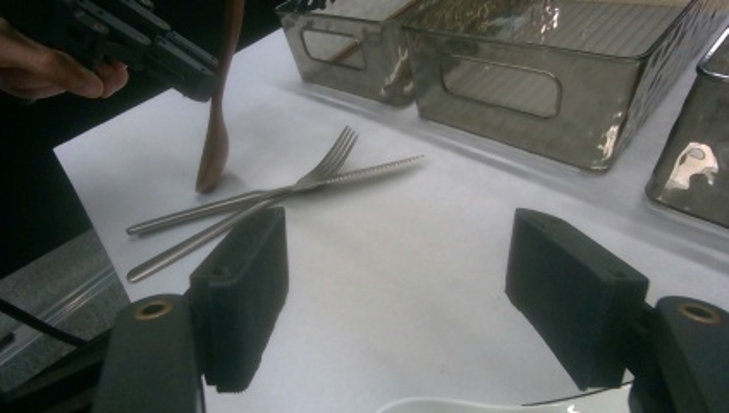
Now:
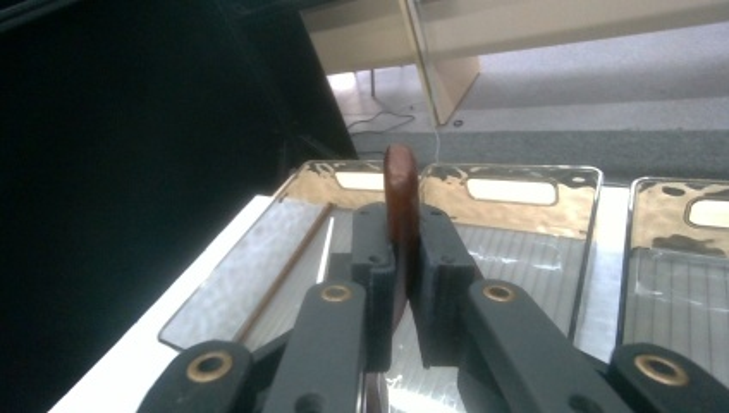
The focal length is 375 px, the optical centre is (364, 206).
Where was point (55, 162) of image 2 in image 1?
out of view
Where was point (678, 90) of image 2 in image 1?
out of view
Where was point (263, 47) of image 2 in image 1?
out of view
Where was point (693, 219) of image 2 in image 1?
out of view
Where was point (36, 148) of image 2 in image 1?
out of view
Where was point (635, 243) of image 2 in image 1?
out of view
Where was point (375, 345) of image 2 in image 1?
on the gripper
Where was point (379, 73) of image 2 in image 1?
out of view
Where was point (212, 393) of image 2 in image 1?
on the gripper
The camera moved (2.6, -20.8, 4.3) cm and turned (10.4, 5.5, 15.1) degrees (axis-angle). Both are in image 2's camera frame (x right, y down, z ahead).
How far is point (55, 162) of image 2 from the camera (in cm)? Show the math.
Same point in image 1: out of view, so can't triangulate
Depth ~ 93.1 cm
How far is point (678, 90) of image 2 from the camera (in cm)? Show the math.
Same point in image 1: out of view, so can't triangulate
Depth ~ 144.1 cm
